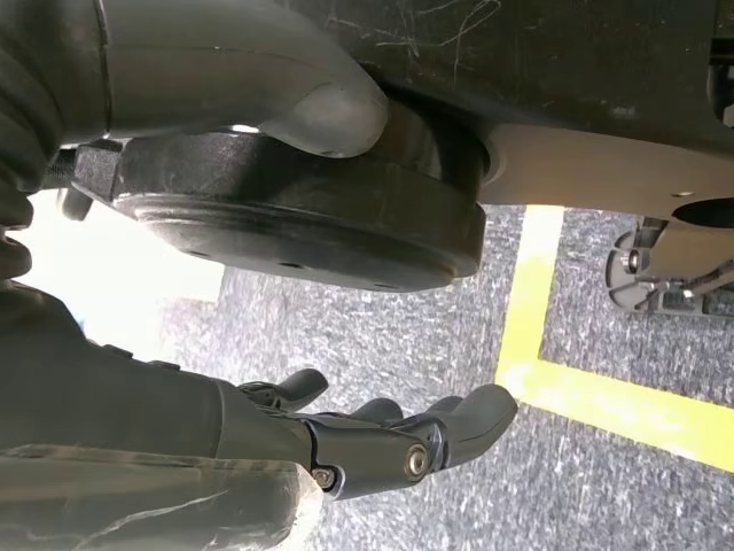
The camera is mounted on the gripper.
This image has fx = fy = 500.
The estimated depth of the spot at pixel <389, 52> from the camera is six inches.
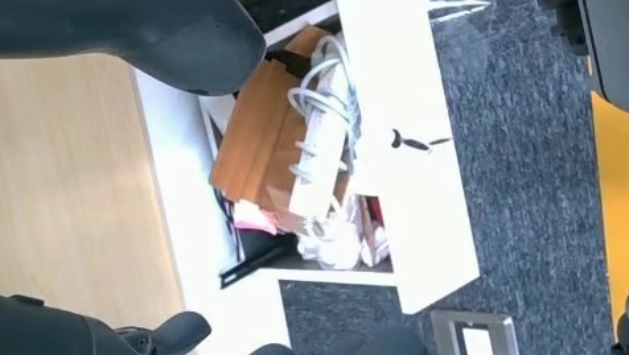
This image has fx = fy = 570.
The estimated depth of the spot at pixel <5, 198> from the camera is twenty-three inches.
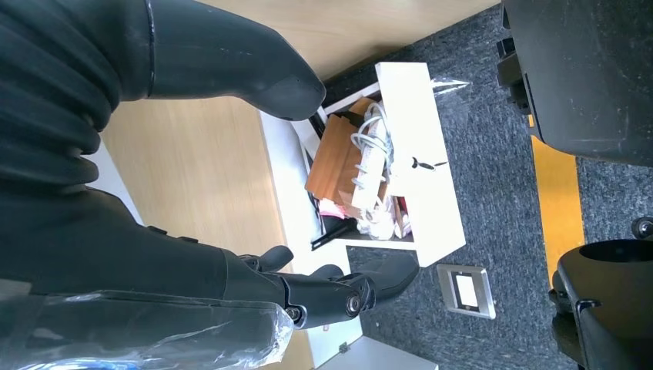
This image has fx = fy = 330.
The estimated depth of the spot at pixel <430, 45> from the camera is twenty-four inches.
